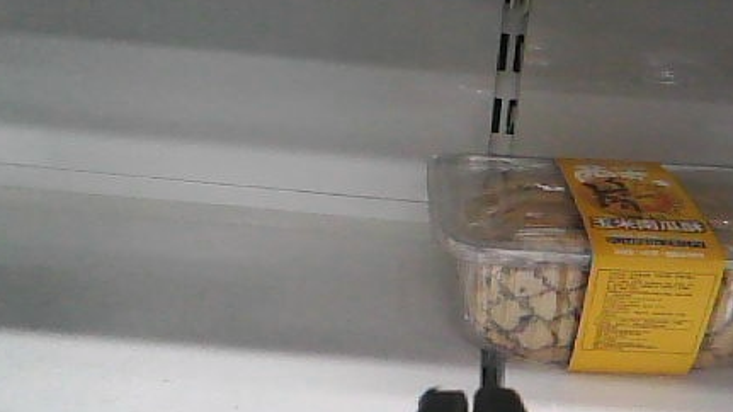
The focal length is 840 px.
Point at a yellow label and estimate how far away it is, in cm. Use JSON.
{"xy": [657, 251], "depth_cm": 43.8}
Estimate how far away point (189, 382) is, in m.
0.457
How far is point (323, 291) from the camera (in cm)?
55.8
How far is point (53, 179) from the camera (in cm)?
67.1
